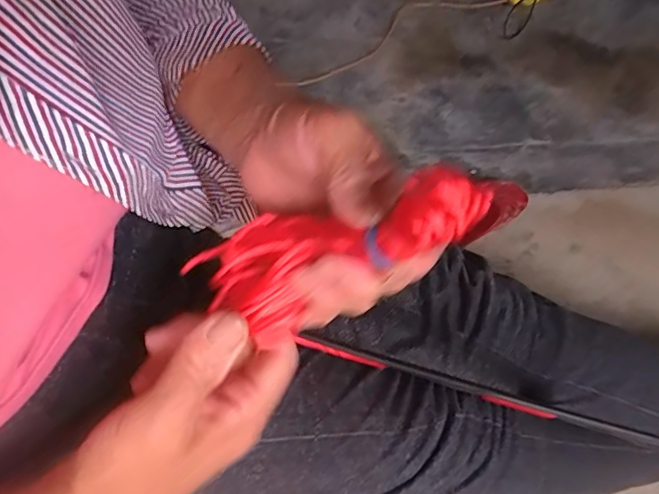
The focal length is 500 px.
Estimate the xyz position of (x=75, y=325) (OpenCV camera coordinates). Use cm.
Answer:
(-14.1, 4.4, 28.3)

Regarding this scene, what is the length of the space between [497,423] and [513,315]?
10.5 cm

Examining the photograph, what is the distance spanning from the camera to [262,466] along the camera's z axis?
35.1cm

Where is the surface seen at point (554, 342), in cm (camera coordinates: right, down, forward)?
(22.3, 9.5, 49.3)

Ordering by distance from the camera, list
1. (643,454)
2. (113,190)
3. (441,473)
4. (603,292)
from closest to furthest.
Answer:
(113,190) < (441,473) < (643,454) < (603,292)

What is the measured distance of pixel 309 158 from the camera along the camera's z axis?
0.252 m

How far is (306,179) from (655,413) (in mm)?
484

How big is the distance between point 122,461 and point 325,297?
0.372 ft

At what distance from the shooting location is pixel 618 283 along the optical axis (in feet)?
2.757

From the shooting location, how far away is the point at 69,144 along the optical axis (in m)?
0.256

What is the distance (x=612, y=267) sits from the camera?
33.01 inches

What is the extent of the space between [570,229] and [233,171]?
0.696m

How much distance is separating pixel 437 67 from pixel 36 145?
114.2 cm

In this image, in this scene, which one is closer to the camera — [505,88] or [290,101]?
[290,101]

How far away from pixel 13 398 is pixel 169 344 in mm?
86

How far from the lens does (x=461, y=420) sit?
1.488 ft

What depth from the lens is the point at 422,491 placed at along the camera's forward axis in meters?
0.448

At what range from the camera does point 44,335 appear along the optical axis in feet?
0.888

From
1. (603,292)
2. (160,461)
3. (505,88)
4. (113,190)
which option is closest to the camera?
(160,461)

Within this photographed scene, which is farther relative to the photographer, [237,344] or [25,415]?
[25,415]

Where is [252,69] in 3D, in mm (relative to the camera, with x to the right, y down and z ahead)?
(-47, -109, 310)

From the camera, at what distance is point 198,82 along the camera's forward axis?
1.079 feet

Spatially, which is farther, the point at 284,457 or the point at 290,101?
the point at 284,457
